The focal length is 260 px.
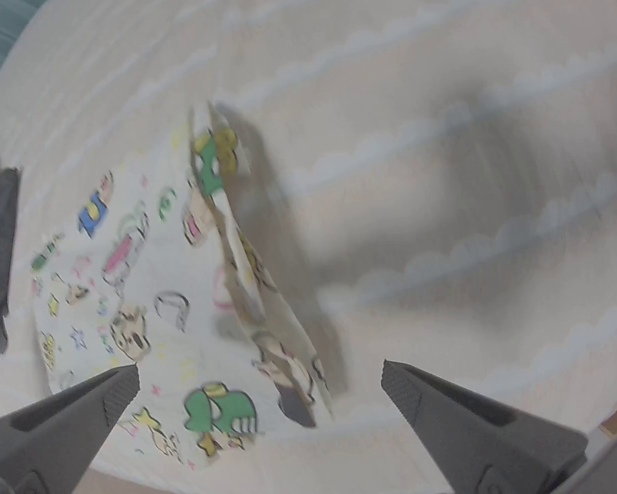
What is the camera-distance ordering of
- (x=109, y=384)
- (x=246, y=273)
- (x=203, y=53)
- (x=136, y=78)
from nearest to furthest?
1. (x=109, y=384)
2. (x=246, y=273)
3. (x=203, y=53)
4. (x=136, y=78)

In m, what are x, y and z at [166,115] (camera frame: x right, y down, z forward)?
(-0.122, -0.118, 0.191)

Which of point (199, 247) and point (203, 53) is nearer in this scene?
point (199, 247)

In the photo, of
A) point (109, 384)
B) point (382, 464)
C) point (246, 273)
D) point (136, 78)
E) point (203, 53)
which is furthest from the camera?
point (136, 78)

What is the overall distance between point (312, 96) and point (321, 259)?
109 millimetres

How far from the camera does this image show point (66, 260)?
174mm

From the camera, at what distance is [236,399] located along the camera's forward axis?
0.437ft

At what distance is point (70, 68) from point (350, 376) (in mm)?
560

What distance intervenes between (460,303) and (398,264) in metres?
0.043

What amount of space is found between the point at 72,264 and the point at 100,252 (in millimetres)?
46

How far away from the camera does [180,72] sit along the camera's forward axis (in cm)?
19.0

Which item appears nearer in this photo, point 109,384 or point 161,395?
point 109,384

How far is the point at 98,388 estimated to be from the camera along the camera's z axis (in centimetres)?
5.7

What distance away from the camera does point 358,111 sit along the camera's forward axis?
0.516 feet

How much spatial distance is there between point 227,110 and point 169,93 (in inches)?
2.99

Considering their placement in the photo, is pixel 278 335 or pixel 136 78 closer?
pixel 278 335

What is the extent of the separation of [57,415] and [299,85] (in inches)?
8.18

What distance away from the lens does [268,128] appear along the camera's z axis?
169mm

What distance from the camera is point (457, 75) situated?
14.0 centimetres

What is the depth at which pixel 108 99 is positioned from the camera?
215 mm

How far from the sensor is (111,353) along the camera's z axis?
0.163 metres

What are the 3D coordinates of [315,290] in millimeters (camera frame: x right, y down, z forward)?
(5, 27, 161)

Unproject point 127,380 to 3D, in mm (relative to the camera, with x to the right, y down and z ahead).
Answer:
(-62, 49, 73)
